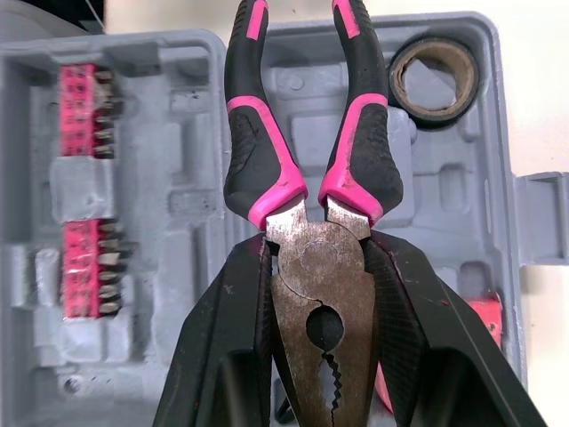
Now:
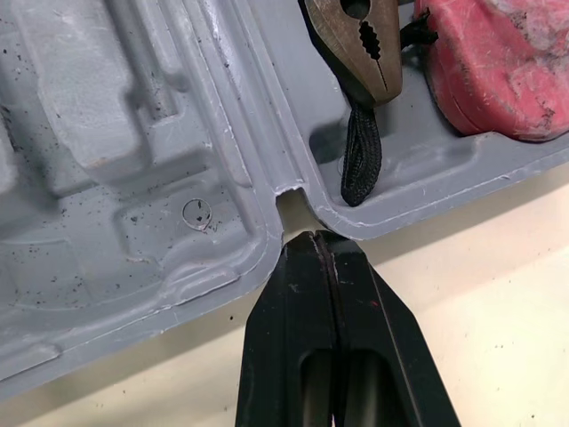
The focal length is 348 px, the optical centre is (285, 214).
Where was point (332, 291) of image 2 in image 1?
on the gripper
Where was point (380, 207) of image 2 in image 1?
out of view
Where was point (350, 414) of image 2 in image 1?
on the gripper
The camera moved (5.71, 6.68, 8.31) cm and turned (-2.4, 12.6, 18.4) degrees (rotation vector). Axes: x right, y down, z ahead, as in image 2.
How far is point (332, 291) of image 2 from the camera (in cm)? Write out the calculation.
In image 1: it moves with the camera, so can't triangulate
Depth ~ 7.1 cm
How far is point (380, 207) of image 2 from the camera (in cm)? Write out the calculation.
In image 1: out of view, so can't triangulate
Depth ~ 9.1 cm
